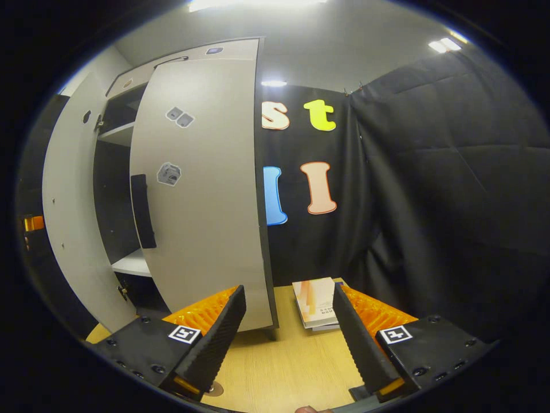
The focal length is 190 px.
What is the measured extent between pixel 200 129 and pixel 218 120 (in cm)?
4.3

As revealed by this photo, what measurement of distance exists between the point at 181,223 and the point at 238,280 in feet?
0.630

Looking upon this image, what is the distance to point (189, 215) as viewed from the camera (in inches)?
13.29

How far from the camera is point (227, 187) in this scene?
0.348m

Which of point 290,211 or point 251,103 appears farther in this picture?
point 290,211

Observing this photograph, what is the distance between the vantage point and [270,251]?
90.7 cm

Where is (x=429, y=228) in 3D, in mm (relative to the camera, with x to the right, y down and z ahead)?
(645, 99, 555)

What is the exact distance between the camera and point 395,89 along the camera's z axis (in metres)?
0.595

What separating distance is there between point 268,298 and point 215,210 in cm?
27.9

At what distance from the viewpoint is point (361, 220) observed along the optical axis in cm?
96.2

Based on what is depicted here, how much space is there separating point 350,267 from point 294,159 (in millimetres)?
792

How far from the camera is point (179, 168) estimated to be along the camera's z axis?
1.045 feet

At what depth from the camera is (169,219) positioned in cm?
32.5

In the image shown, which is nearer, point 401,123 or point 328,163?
point 401,123

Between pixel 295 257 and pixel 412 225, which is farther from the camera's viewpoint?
pixel 295 257

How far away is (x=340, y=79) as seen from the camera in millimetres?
1043

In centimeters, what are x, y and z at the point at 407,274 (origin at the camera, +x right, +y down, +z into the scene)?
(62.6, 36.9, 64.3)

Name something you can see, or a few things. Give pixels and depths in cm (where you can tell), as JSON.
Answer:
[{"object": "worktop", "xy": [289, 367]}, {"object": "book", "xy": [315, 301], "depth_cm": 56.1}]
